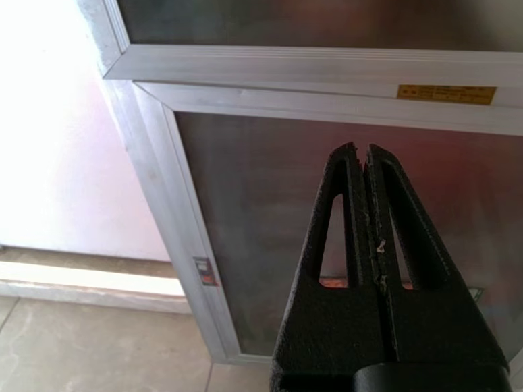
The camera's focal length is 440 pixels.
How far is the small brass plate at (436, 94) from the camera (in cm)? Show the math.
Actual span ≈ 8.9 cm
Opposite edges: (397, 93), (494, 96)
Span in the image = √((494 - 397)² + (96 - 93)²) = 97 px
Depth = focal length · actual span / span in the image = 440 · 8.9 / 97 = 40.4 cm
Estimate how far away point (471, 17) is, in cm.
35.8
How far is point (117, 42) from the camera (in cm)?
40.8
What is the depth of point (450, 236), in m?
0.572
